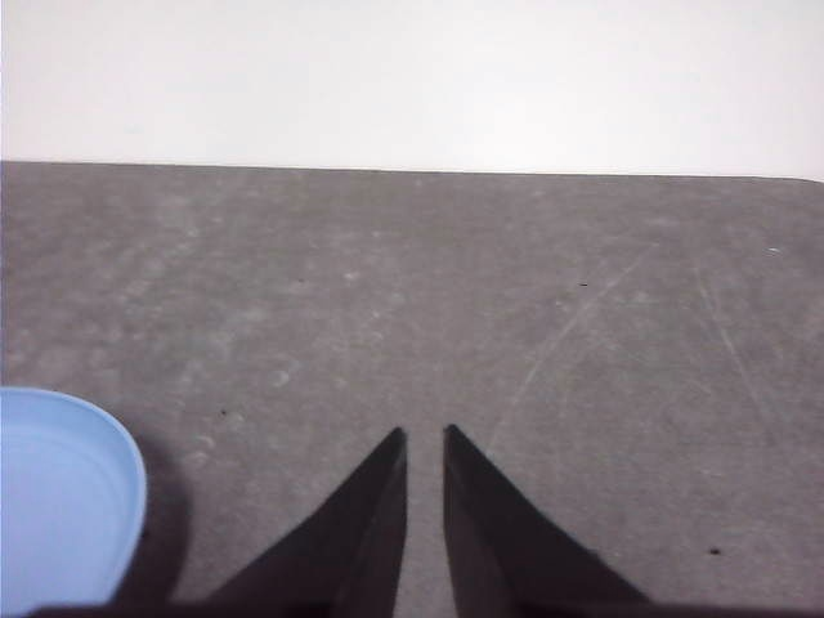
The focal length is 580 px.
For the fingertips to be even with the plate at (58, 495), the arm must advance 11.5 centimeters.
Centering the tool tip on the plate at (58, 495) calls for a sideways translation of 16.8 centimeters to the left.
